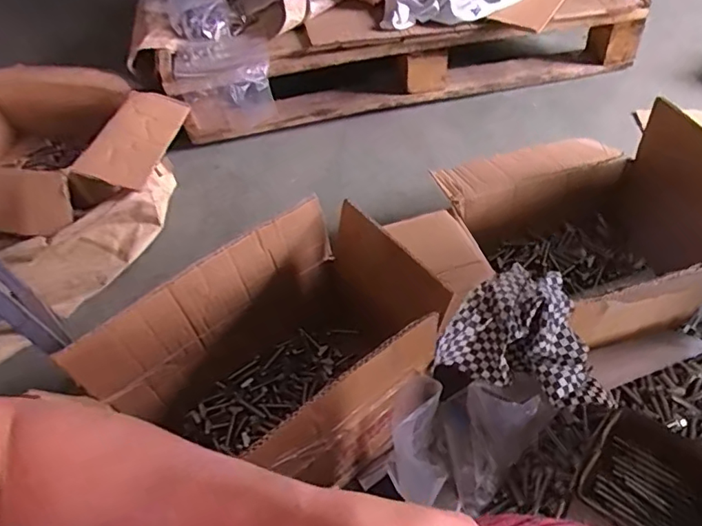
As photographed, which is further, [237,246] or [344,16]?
[344,16]

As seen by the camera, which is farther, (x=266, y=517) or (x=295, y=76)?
(x=295, y=76)

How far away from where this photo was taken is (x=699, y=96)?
1.189 metres

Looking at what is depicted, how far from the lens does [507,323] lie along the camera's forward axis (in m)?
0.619

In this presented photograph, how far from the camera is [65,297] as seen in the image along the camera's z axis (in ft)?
3.287

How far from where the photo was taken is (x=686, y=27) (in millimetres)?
1519

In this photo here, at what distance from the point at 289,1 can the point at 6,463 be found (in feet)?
3.575

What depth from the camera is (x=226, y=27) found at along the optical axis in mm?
1242

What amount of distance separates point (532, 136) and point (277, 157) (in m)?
0.561

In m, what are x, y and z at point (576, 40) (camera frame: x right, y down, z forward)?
(0.637, -0.625, 1.420)

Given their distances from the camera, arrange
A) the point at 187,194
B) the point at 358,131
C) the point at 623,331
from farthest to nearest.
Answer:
the point at 358,131
the point at 187,194
the point at 623,331

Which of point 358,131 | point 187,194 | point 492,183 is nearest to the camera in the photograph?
point 492,183

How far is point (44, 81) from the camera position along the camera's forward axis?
1.125 m

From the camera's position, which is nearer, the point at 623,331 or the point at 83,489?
the point at 83,489

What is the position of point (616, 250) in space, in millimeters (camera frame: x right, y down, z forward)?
(474, -22, 883)

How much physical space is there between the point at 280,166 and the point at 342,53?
27.8cm

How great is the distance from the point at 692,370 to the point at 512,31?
86.4cm

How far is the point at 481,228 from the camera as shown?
885 millimetres

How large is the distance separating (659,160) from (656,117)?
2.70 inches

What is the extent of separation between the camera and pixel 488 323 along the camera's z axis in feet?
2.103

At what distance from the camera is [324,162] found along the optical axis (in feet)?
3.746

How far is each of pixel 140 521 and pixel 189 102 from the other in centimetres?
100.4

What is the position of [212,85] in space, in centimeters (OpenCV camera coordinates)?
(-27.6, -36.1, 112.7)
